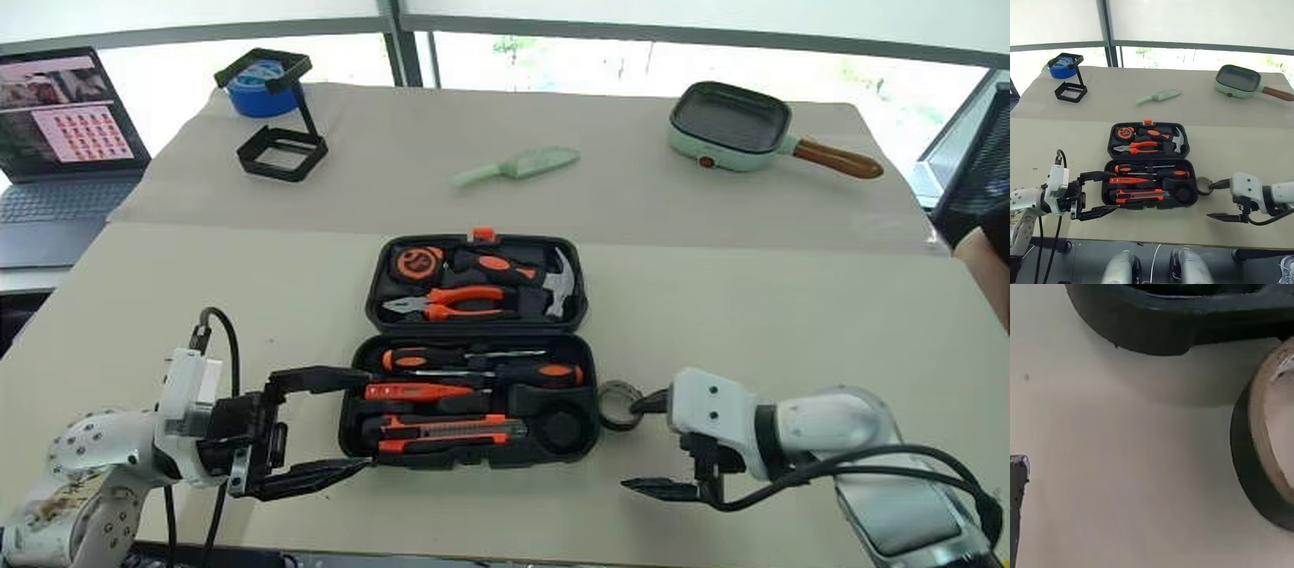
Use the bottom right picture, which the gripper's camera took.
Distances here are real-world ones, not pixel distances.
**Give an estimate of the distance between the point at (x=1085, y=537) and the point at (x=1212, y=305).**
Approximately 62 millimeters

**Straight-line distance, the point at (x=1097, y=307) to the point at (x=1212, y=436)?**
Approximately 45 millimeters

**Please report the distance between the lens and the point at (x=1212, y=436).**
Approximately 126 millimeters

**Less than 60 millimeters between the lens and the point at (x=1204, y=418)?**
No

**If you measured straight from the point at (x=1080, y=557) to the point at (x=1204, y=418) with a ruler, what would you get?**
Approximately 50 millimeters

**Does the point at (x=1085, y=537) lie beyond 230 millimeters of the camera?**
No

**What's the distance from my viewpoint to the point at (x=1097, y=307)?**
Approximately 114 millimeters

